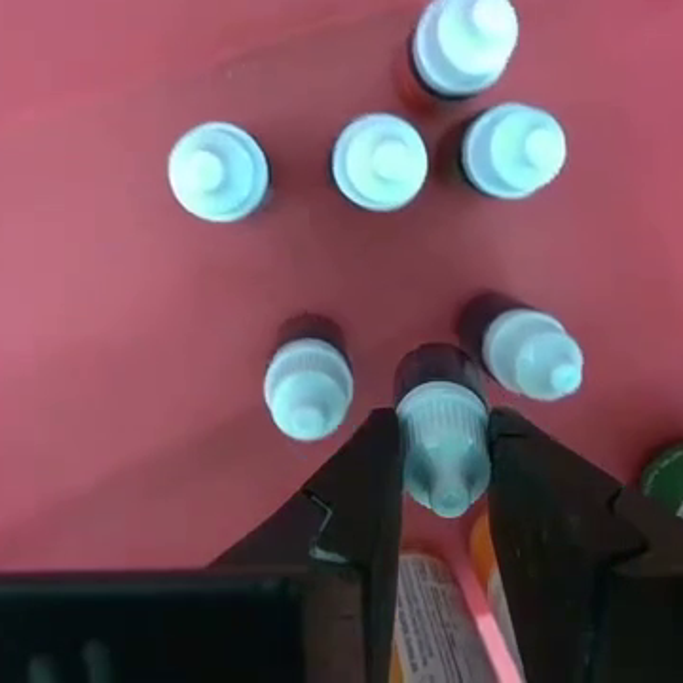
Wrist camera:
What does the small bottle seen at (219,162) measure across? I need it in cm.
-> 1.7 centimetres.
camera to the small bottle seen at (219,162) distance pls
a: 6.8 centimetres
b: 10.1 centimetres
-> b: 10.1 centimetres
